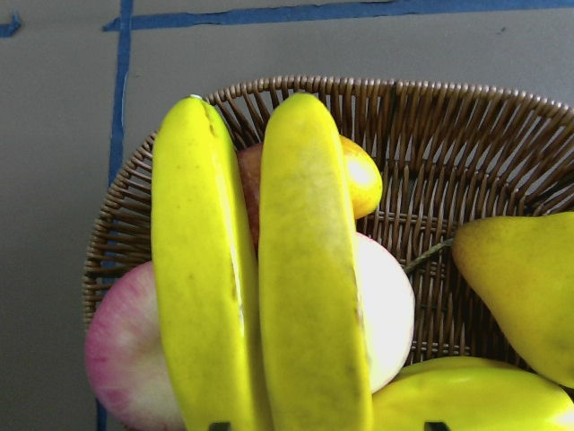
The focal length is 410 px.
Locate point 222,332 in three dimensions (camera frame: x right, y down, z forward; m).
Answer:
(-0.024, 0.043, 0.151)

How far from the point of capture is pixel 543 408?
0.570ft

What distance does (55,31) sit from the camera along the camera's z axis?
297 millimetres

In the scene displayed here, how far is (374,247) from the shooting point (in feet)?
0.621

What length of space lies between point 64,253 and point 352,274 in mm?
229

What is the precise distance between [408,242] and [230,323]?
0.128 m

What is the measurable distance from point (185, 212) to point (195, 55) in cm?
15.5

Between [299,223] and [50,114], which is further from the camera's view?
[50,114]

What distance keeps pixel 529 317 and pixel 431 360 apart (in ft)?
0.190

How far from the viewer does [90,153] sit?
28.8cm

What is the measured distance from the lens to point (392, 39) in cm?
25.3

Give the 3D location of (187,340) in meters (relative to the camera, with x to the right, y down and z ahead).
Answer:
(-0.037, 0.047, 0.154)

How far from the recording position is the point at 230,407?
0.491 ft

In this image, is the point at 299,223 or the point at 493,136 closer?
the point at 299,223

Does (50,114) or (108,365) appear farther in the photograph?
(50,114)

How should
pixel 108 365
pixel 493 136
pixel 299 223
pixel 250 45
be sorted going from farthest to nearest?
pixel 250 45
pixel 493 136
pixel 108 365
pixel 299 223

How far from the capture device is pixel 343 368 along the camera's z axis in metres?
0.141

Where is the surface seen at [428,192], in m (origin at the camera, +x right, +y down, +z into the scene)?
(0.080, -0.012, 0.238)

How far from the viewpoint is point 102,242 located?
0.237 metres

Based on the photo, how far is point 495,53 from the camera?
0.795 ft

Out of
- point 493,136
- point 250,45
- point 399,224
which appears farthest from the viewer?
point 250,45

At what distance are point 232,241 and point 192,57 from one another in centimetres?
17.0

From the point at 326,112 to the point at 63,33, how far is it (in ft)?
0.756
